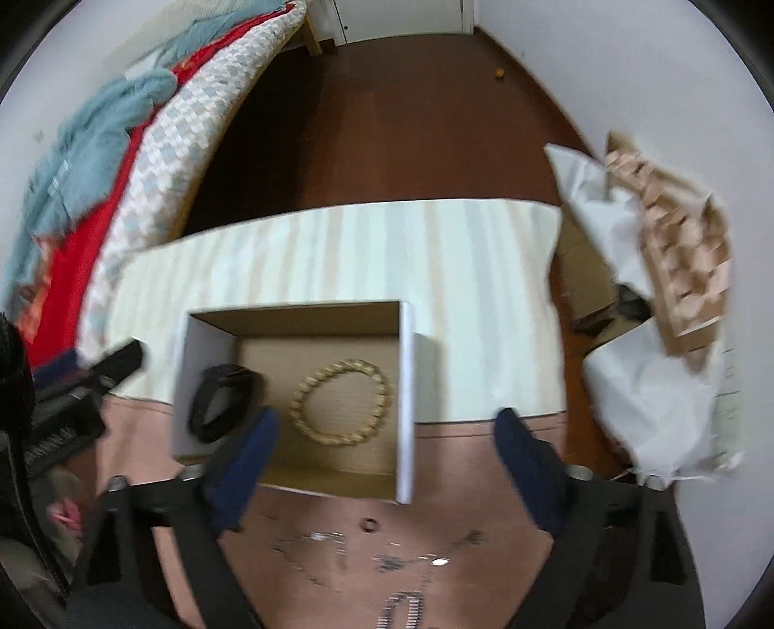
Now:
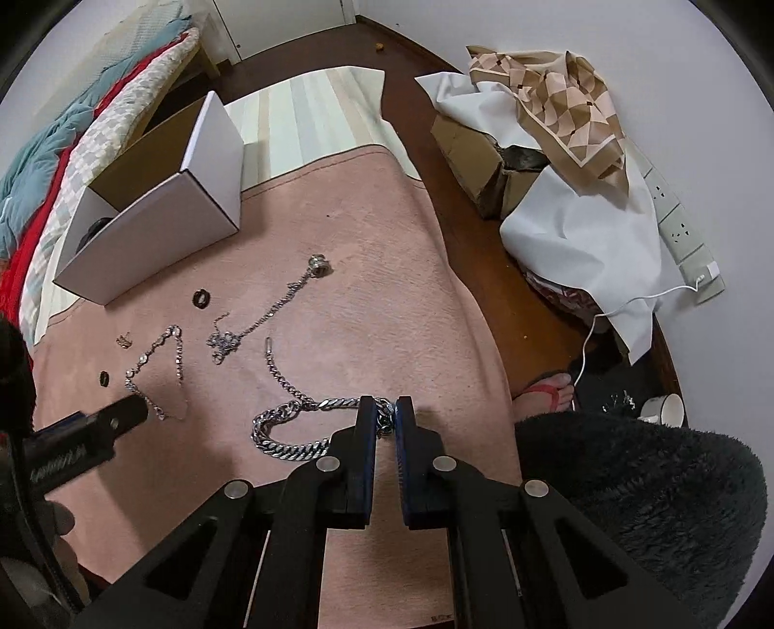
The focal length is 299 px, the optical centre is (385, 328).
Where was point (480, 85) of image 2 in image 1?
[615, 193]
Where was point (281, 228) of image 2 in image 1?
[455, 491]
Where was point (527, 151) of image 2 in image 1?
[635, 293]
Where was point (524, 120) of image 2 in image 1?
[644, 249]
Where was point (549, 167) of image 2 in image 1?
[650, 321]
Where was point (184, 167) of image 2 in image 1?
[404, 499]
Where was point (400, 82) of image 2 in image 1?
[519, 129]
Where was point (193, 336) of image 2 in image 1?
[358, 547]
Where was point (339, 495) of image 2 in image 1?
on the gripper
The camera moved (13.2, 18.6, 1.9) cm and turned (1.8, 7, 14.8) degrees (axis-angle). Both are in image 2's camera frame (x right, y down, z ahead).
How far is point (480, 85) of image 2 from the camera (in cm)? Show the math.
Match in image 1: (615, 193)
Lens distortion: too large to triangulate
Estimated depth ≈ 51.5 cm
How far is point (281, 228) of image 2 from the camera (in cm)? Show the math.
Match in image 1: (455, 491)
Lens distortion: too large to triangulate
Estimated depth ≈ 18.6 cm
